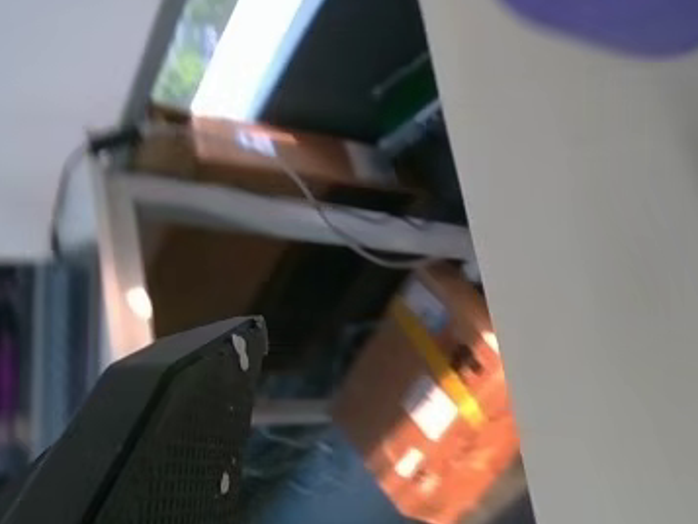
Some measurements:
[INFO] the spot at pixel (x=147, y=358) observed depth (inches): 3.2
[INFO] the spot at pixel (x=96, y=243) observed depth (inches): 34.2
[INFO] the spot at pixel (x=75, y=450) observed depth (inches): 2.7
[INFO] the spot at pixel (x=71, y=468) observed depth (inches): 2.6
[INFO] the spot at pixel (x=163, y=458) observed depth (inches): 2.8
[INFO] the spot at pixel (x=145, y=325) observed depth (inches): 32.5
